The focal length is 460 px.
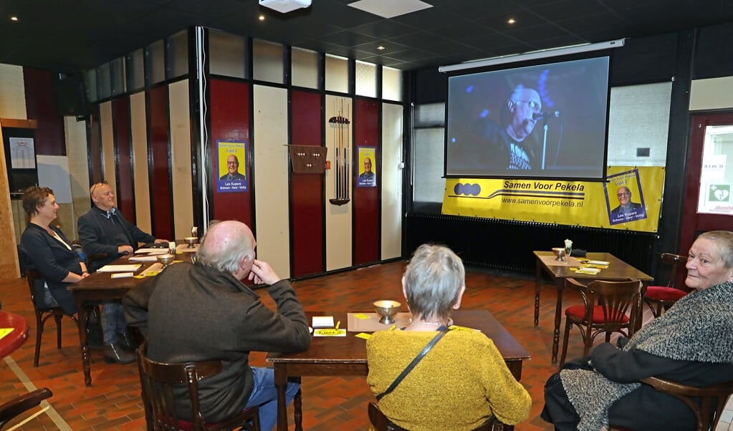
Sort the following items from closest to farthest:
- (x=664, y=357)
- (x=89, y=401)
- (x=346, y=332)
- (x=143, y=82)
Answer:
(x=664, y=357) < (x=346, y=332) < (x=89, y=401) < (x=143, y=82)

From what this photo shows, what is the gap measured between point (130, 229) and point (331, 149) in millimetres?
3034

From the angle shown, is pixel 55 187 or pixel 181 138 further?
pixel 55 187

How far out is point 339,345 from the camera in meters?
2.07

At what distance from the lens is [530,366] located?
12.1ft

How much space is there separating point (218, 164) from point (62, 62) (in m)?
3.83

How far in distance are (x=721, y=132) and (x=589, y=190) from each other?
1503 mm

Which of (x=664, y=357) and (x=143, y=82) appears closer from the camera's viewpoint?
(x=664, y=357)

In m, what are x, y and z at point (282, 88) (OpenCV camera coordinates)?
(-1.13, -1.71, 6.19)

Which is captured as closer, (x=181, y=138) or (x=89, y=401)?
(x=89, y=401)

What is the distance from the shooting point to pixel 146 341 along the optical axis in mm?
1908

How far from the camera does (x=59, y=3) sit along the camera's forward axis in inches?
181

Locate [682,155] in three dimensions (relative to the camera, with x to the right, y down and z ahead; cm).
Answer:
(367, -70, 535)

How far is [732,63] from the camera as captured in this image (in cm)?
497

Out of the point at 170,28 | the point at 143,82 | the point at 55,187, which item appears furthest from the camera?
the point at 55,187

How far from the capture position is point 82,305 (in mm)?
3246

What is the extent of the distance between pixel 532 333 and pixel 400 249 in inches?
153

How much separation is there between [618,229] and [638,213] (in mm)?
299

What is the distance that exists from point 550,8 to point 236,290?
431 centimetres

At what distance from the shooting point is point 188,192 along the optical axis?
576cm

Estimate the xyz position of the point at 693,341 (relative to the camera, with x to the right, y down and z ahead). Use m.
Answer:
(1.27, 0.49, 1.79)

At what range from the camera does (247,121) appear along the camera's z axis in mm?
5848

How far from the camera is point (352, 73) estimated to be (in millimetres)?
7004
